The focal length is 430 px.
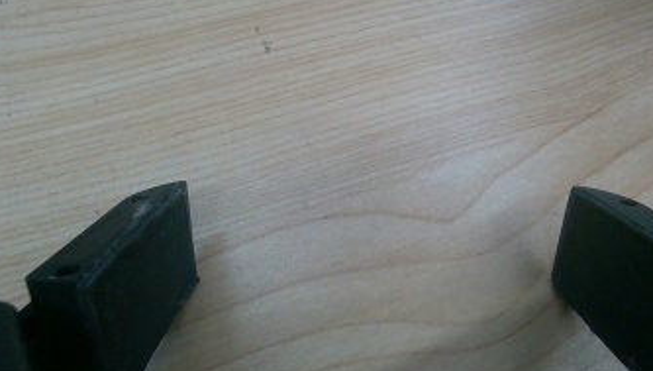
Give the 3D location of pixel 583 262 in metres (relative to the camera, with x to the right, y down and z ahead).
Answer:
(0.049, 0.015, 0.080)

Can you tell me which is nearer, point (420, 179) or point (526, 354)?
point (526, 354)

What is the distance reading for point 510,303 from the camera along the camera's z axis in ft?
0.320

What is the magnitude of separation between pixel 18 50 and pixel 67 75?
0.021 metres

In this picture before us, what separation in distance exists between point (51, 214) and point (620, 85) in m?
0.164

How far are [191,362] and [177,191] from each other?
3.9 centimetres

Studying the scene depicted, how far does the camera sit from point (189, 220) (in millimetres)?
88

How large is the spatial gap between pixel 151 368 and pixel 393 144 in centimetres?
8.0

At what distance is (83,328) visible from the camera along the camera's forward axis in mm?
60

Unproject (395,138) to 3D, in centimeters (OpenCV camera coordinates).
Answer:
(1.9, -1.3, 11.8)

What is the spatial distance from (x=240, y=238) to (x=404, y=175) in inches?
1.80

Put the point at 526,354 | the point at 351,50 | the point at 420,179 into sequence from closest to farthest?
the point at 526,354 → the point at 420,179 → the point at 351,50

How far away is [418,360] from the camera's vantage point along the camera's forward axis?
0.303 ft

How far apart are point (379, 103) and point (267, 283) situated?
0.060m

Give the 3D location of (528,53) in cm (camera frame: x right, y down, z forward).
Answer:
(6.3, -4.1, 13.2)

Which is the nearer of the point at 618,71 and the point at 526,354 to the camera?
the point at 526,354

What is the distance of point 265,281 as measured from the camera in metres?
0.101

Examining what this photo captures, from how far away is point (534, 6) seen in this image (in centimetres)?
14.1

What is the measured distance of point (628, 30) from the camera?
0.136m

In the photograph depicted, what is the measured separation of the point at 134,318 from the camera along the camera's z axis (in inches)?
2.74

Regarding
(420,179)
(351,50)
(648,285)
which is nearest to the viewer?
(648,285)

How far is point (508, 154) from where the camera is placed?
0.380 ft

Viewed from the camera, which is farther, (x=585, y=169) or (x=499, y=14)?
(x=499, y=14)
